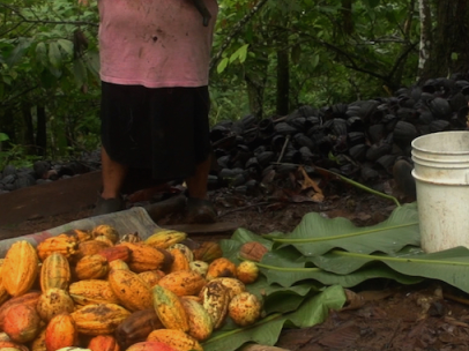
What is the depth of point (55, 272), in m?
2.18
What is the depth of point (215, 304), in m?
2.15
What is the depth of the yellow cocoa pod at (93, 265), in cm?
224.4
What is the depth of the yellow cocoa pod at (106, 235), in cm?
259.6
